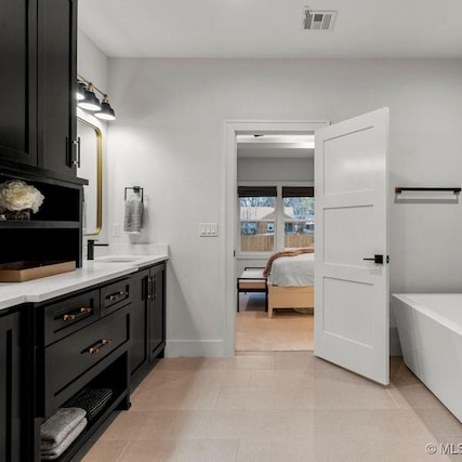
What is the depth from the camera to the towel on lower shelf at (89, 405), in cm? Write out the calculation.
Opposite edges: (65, 407), (113, 392)
Real size across the line of sight ≈ 28.7 cm
Size in pixels = √((113 − 65)² + (407 − 392)²) = 50 px
Focal length ≈ 390 px
Distance from the camera = focal length × real size ÷ size in pixels = 390 × 28.7 ÷ 50 = 223.9 cm
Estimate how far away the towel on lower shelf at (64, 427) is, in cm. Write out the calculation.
Opposite edges: (41, 449), (83, 409)
Real size across the line of sight ≈ 27.1 cm
Size in pixels = √((83 − 41)² + (449 − 409)²) = 58 px
Distance from the camera = focal length × real size ÷ size in pixels = 390 × 27.1 ÷ 58 = 182.2 cm
